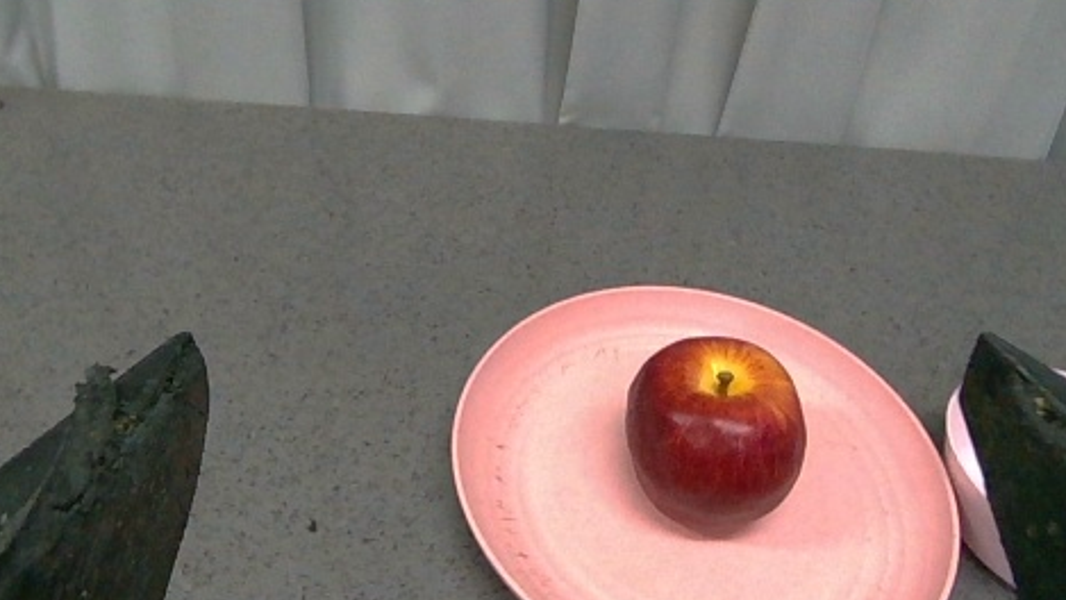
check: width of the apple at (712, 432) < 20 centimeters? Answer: Yes
